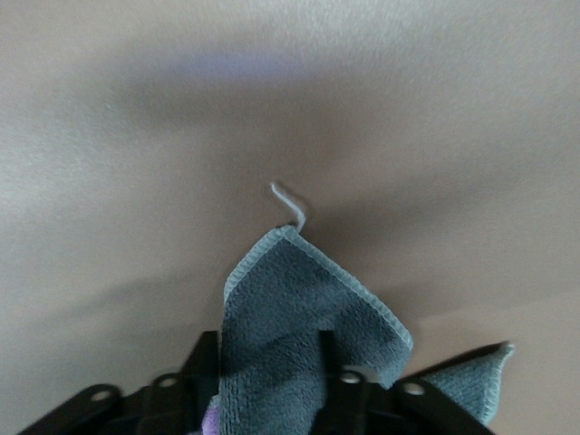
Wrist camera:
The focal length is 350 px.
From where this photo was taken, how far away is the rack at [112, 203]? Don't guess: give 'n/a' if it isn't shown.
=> n/a
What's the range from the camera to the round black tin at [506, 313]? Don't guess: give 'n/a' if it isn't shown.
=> n/a
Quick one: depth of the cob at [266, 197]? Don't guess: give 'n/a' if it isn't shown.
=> n/a
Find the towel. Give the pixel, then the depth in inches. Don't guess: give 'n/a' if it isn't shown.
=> [304, 313], 6 in
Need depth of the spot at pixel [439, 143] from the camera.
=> 5 in, roughly.
